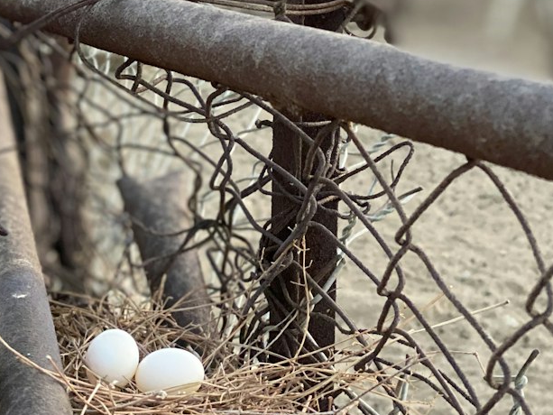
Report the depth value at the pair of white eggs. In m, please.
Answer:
Approx. 0.94 m.
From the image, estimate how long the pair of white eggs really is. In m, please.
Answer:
Approx. 0.06 m.
